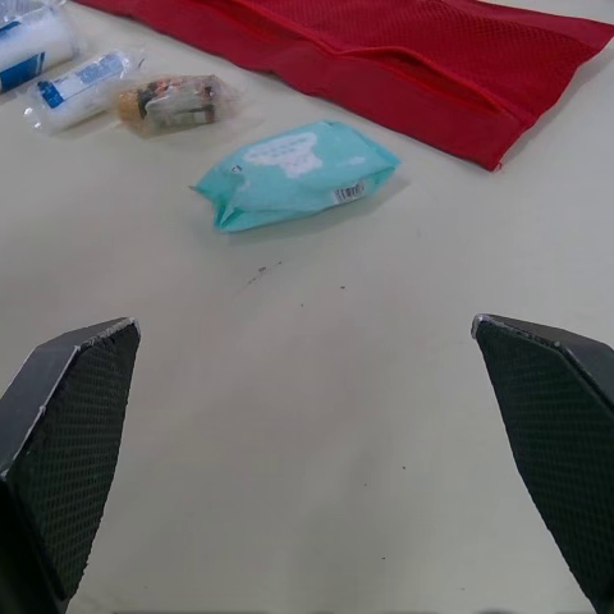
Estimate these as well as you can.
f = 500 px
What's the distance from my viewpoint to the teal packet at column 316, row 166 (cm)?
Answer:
24.6 centimeters.
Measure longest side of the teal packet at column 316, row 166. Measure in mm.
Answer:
90 millimeters.
